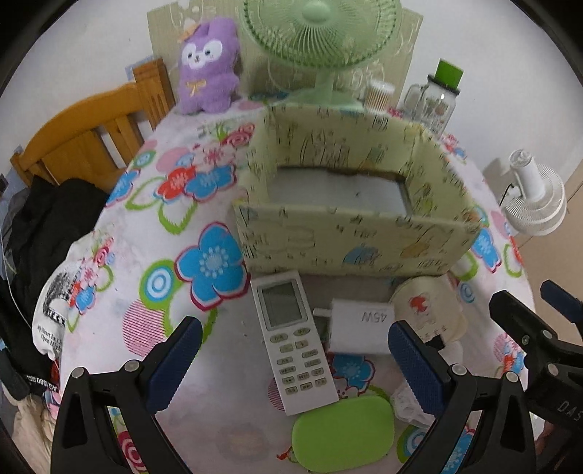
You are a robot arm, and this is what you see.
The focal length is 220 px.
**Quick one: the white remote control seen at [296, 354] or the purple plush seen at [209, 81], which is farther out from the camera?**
the purple plush

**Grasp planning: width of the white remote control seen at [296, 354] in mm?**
43 mm

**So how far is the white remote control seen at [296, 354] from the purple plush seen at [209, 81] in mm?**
465 mm

